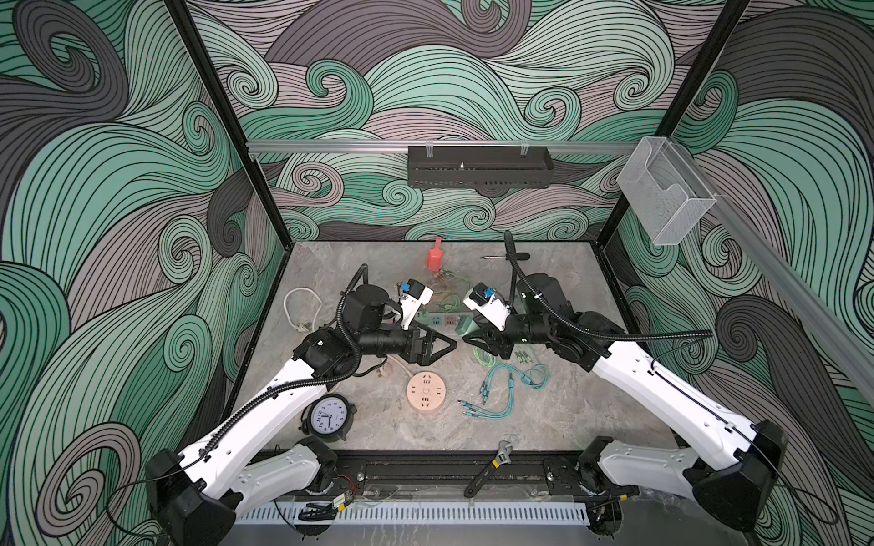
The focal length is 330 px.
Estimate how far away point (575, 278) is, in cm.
113.8
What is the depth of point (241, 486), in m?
0.480
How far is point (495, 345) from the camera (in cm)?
61.3
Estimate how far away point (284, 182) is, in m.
1.082
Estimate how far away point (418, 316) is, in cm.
94.6
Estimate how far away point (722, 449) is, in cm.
39.4
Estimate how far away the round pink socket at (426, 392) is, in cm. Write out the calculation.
Actual size ≈ 10.4 cm
Edge pixels: (412, 407), (441, 378)
Size in pixels = √((441 - 412)² + (407 - 378)²) = 41 px
Depth = focal length · actual size / size in pixels = 330 · 10.4 / 41 = 83.7 cm
